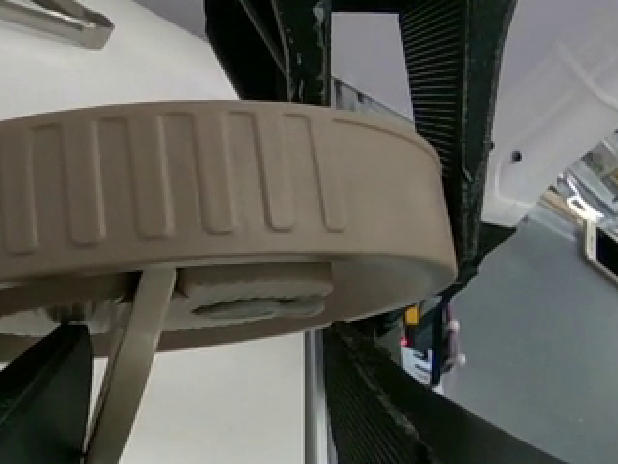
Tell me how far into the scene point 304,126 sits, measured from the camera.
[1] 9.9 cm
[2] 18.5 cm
[1] 9.9 cm
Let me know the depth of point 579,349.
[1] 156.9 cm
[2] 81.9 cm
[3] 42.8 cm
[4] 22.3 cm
[2] 81.9 cm
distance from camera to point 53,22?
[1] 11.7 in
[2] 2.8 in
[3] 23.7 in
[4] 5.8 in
[3] 23.7 in
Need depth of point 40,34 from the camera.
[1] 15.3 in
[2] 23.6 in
[2] 23.6 in
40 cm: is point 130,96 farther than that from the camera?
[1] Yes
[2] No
[1] Yes
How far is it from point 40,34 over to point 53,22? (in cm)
1.5 cm
